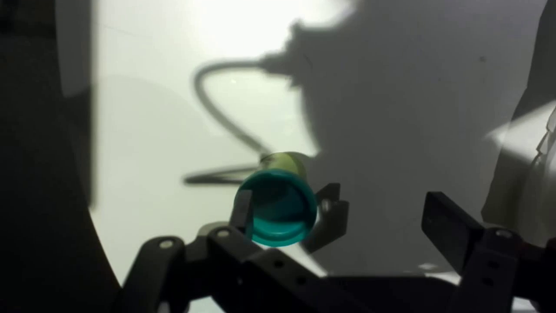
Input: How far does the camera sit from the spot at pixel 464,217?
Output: approx. 12.8 cm
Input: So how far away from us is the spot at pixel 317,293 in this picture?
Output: approx. 7.9 cm
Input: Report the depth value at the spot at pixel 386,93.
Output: approx. 21.9 cm
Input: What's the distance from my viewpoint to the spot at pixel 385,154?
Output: approx. 23.5 cm
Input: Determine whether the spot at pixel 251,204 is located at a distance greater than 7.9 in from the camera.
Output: no
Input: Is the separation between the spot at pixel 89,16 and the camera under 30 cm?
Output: yes
